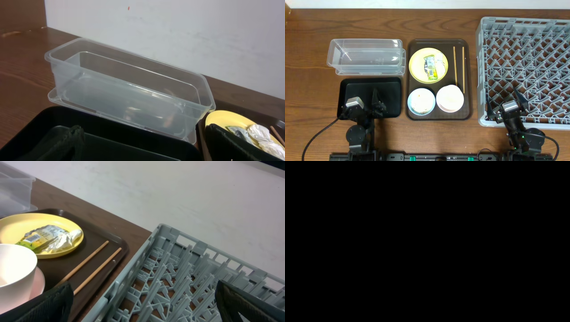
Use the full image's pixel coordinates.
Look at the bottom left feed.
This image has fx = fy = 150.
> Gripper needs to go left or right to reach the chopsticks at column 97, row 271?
Left
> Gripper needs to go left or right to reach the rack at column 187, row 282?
Right
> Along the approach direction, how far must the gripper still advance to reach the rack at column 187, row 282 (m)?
0.165 m
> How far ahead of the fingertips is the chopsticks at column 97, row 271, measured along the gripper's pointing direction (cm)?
19.4 cm
